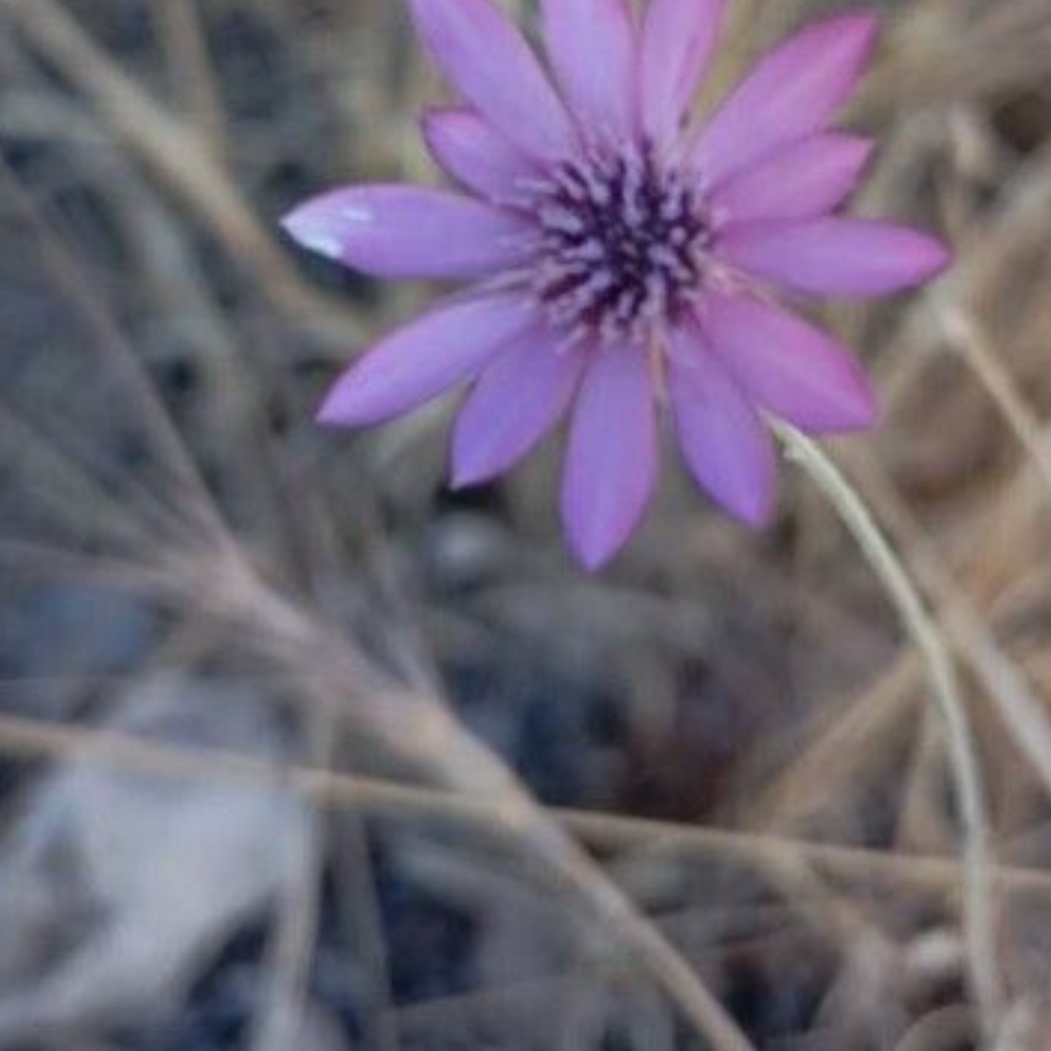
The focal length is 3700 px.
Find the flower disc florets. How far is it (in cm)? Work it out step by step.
Position in the image: (619, 241)
Endpoints: (607, 339), (630, 143)
Span in the image = √((630 - 607)² + (339 - 143)²) = 197 px
Actual span ≈ 1.3 cm
Distance from the camera = focal length × actual span / span in the image = 3700 × 1.3 / 197 = 24.4 cm
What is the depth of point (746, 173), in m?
0.237
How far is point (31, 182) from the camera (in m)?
0.342
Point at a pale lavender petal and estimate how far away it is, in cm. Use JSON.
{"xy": [681, 25], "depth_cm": 23.7}
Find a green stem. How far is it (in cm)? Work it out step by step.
Position in the image: (948, 714)
Endpoints: (806, 434), (996, 1034)
Span in the image = √((996 - 806)² + (1034 - 434)²) = 629 px
Actual span ≈ 3.8 cm
Distance from the camera = focal length × actual span / span in the image = 3700 × 3.8 / 629 = 22.4 cm
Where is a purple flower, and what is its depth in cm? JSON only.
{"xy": [619, 236], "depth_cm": 25.0}
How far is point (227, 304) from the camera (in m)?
0.339
